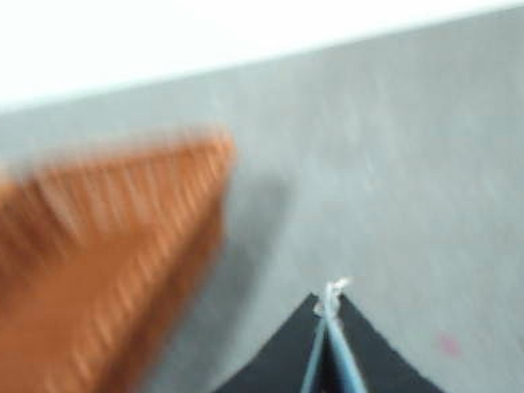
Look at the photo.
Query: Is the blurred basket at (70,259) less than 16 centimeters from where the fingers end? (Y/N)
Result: N
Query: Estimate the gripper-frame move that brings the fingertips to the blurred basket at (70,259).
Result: left: 20.3 centimeters, down: 14.9 centimeters, forward: 30.3 centimeters
